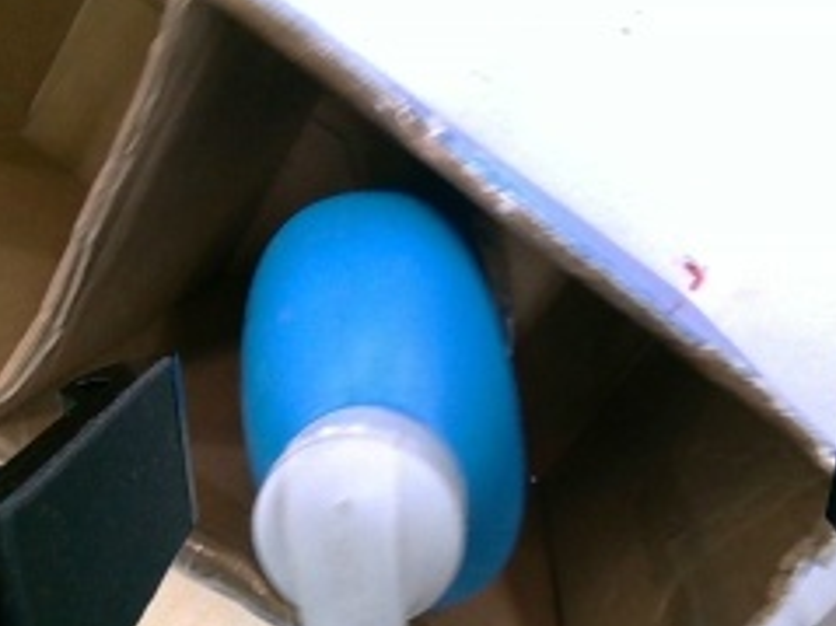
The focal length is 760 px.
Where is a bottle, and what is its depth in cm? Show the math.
Position in the image: (383, 375)
Edge pixels: (247, 439), (519, 415)
Size in pixels = √((519 − 247)² + (439 − 415)²) = 273 px
Physical size ≈ 5.2 cm
Depth = focal length × physical size ÷ size in pixels = 760 × 5.2 ÷ 273 = 14.5 cm
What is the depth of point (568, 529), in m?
0.261
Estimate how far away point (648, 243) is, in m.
0.291
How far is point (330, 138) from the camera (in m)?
0.293
